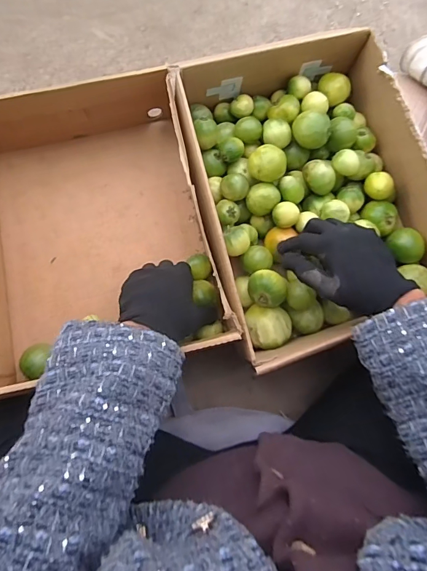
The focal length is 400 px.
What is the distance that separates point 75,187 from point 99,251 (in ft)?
0.323

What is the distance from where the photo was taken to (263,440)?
39.9 cm

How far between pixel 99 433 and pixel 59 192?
343 mm

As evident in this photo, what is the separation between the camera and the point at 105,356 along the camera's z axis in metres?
0.352

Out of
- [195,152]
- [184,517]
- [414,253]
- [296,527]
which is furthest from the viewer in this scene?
[414,253]

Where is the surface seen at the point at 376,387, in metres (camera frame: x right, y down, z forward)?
(0.157, 0.091, 0.410)

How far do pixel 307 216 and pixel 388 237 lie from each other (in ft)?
0.370

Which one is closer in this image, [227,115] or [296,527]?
[296,527]

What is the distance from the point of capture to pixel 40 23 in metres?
0.677

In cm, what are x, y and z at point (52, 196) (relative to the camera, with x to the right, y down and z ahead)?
(-22.2, -12.8, 53.5)

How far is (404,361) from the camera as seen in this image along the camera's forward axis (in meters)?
0.377

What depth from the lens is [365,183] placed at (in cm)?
50.6

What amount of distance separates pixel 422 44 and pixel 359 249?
0.455 meters

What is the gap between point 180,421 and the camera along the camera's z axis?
54.3 centimetres

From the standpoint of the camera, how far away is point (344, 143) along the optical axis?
502mm

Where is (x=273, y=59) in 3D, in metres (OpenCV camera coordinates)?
(0.082, -0.313, 0.503)

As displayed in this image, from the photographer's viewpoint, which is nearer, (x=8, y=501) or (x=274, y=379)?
(x=8, y=501)

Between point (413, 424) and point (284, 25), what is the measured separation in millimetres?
703

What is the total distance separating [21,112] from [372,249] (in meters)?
0.457

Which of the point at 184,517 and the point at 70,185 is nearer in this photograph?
the point at 184,517

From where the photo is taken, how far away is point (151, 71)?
1.609ft

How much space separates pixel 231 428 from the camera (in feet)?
1.779

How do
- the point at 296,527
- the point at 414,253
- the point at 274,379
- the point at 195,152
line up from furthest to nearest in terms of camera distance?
the point at 274,379
the point at 414,253
the point at 195,152
the point at 296,527
